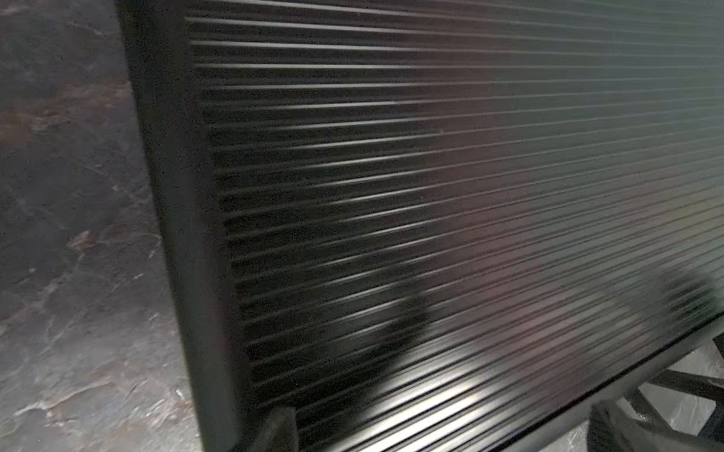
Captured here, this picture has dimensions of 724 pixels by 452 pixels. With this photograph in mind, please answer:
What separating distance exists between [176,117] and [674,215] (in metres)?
0.20

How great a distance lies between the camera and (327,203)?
0.12 meters

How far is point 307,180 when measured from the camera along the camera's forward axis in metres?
0.12

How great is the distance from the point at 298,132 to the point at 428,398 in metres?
0.09

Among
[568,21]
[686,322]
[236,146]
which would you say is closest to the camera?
[236,146]

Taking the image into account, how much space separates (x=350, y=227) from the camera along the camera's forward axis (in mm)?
119

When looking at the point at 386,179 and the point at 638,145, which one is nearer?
the point at 386,179

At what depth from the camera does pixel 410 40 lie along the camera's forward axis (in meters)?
0.12

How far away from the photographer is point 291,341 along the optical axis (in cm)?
11.5

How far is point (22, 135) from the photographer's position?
0.15m

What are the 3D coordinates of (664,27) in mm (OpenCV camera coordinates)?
(142, -88, 156)

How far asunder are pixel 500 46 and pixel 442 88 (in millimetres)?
28

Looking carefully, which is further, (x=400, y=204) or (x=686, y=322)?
(x=686, y=322)

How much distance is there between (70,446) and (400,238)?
4.92 inches

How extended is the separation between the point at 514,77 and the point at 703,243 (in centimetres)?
13.6

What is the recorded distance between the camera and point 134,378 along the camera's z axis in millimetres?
157

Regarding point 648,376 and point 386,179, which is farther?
point 648,376

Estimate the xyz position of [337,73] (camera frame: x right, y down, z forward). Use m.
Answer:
(-0.006, -0.042, 0.117)

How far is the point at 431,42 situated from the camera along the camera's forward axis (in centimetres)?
12.4

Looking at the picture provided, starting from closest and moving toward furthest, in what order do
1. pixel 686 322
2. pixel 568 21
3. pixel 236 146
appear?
1. pixel 236 146
2. pixel 568 21
3. pixel 686 322

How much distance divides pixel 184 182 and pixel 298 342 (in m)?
0.05

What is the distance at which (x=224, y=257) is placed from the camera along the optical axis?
10.9cm

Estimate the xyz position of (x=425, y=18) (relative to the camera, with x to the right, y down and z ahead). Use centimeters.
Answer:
(2.1, -6.3, 12.2)
